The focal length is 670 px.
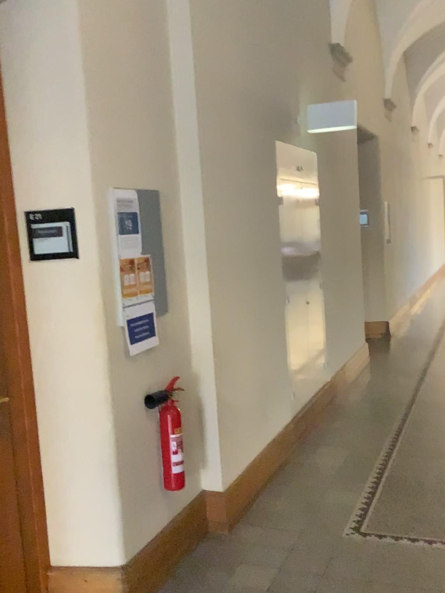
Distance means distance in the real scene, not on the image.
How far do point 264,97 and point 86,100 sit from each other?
214 centimetres

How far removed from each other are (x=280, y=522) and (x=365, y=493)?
593 millimetres

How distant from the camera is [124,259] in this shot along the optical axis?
2.98 metres

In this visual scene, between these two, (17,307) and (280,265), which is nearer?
(17,307)

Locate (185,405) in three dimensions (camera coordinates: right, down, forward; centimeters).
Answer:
(-20, 58, 357)

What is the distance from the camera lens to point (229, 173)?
3.95m

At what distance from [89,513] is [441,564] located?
63.9 inches

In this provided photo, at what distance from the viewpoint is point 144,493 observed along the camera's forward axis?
3115mm

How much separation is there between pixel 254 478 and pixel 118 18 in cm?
268

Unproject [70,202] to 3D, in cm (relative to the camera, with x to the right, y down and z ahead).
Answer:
(-62, -39, 274)

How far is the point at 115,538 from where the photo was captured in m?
2.86

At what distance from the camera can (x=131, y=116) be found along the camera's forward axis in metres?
3.10

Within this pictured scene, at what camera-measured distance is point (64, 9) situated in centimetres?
261

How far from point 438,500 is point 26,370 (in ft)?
7.92

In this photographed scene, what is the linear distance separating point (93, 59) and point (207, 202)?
3.64 ft

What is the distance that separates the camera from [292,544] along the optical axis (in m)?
3.40

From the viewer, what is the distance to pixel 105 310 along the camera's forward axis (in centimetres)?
283

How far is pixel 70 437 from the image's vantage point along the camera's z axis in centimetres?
283

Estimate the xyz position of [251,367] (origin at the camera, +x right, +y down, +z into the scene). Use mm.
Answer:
(180, 439, 4181)
